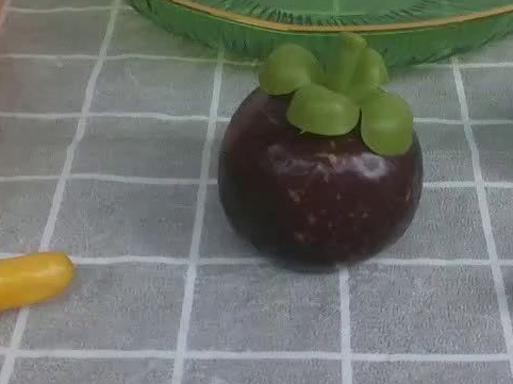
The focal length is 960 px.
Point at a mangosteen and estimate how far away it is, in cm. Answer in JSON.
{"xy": [321, 155], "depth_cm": 26.9}
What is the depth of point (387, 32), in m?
0.349
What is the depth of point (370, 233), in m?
0.282
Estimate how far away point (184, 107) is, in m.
0.370
